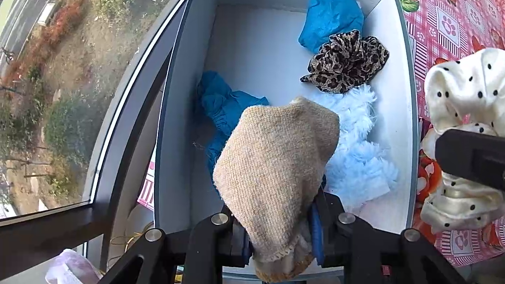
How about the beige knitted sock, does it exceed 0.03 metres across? Yes.
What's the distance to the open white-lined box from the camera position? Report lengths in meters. Around 0.180 metres.
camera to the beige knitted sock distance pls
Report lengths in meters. Around 0.079 metres.
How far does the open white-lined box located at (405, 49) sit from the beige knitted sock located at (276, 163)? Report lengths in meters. Around 0.179 metres.
